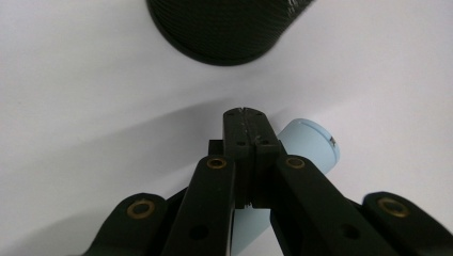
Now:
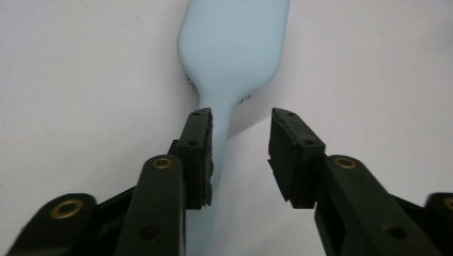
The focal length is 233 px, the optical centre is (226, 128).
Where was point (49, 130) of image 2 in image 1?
out of view
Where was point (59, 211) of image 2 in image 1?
on the gripper
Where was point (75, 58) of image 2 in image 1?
out of view
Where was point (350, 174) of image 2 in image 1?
on the gripper
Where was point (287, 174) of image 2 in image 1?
on the gripper
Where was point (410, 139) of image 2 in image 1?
out of view
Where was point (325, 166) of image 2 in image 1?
on the gripper
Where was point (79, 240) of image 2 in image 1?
on the gripper
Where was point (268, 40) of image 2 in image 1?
out of view
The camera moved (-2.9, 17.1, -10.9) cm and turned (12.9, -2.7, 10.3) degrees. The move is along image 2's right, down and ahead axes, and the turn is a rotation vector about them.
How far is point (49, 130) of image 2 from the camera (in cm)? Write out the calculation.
Same point in image 1: out of view, so can't triangulate
Estimated depth ≈ 15.0 cm
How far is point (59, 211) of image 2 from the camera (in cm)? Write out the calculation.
Same point in image 1: it moves with the camera, so can't triangulate
Estimated depth ≈ 5.9 cm
